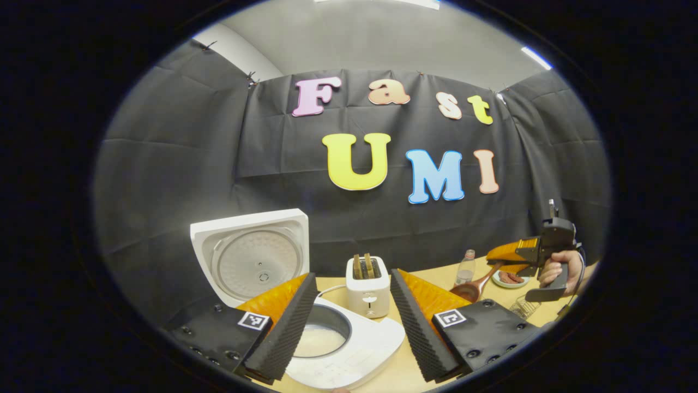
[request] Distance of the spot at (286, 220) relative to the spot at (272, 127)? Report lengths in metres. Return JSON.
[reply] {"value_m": 0.821}
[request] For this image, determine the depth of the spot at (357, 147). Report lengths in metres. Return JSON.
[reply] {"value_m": 0.908}
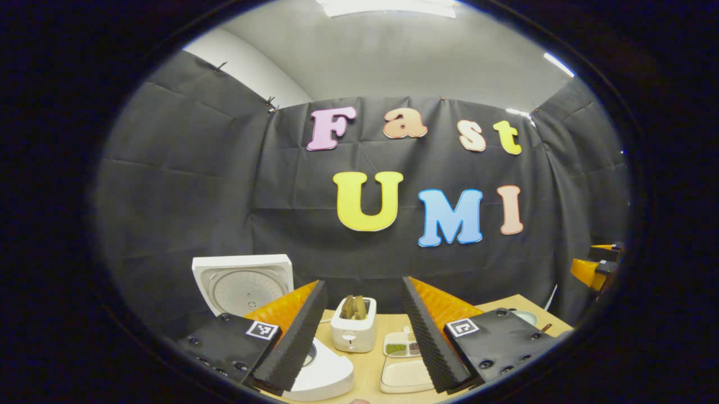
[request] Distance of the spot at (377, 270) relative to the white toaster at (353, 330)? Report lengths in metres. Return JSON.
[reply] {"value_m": 0.476}
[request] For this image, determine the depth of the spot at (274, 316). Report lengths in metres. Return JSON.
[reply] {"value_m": 0.082}
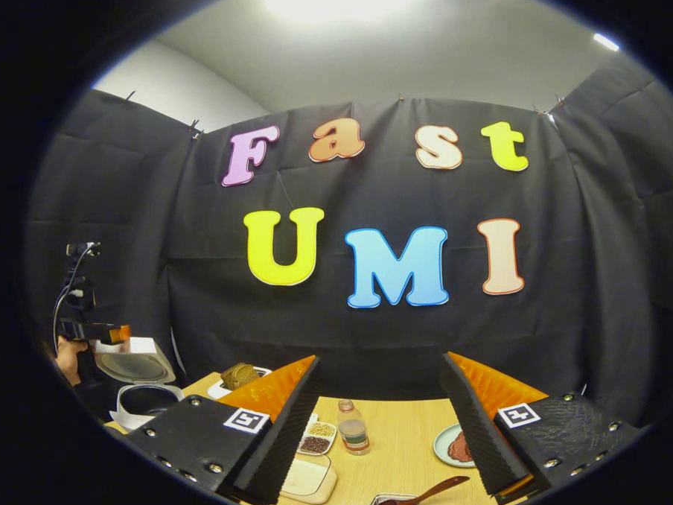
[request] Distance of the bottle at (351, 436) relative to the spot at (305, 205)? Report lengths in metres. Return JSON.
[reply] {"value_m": 0.874}
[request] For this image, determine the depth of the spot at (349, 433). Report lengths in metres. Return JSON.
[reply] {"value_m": 0.375}
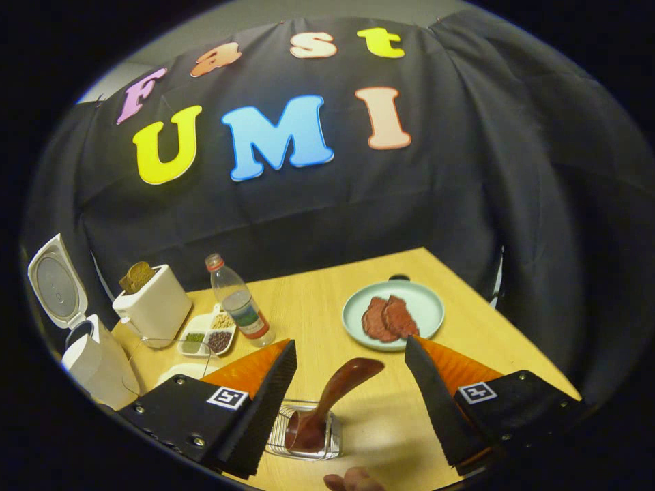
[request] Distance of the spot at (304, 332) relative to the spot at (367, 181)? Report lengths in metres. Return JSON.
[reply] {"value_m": 0.582}
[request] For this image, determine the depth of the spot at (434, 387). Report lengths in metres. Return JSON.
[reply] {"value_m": 0.075}
